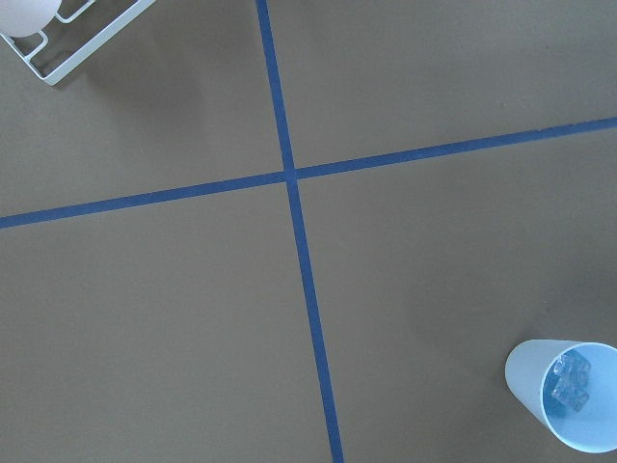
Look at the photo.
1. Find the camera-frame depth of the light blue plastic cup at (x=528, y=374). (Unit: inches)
~13.6 inches
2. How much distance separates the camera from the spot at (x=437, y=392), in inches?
~15.6 inches
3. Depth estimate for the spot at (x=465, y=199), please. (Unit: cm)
~40.9 centimeters
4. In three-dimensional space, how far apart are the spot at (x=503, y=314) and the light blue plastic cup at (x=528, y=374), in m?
~0.067 meters
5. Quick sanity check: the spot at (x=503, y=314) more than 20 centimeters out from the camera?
Yes
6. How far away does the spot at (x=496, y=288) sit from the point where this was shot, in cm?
~40.4 centimeters
